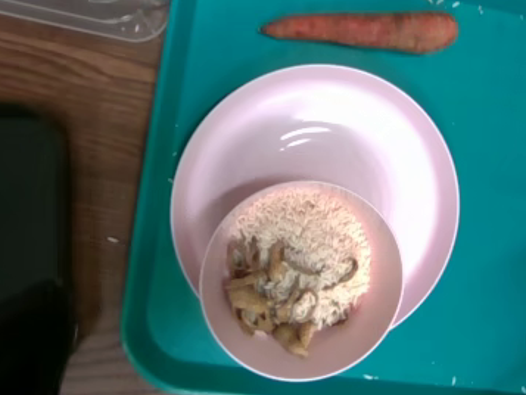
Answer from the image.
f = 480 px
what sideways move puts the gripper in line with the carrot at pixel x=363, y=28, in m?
0.038 right
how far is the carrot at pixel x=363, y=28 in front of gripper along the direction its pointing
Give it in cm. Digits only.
22.8
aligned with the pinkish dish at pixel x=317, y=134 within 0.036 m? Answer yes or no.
no
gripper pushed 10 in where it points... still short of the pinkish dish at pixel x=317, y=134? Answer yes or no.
no
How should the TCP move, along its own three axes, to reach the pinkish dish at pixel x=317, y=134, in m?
0.010 right, 0.067 down and 0.215 forward
